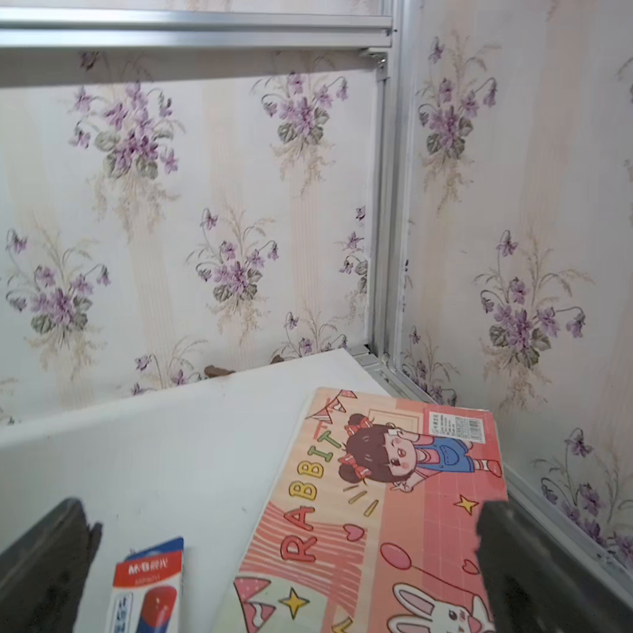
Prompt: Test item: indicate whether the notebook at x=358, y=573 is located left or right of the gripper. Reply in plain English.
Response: Measured against the claw, the notebook lies right.

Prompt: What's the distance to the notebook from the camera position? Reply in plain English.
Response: The notebook appears at a camera distance of 11.3 inches.

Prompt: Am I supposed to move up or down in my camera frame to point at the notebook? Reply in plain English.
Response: To aim directly at the notebook, the end effector must shift, in its own camera frame, down.

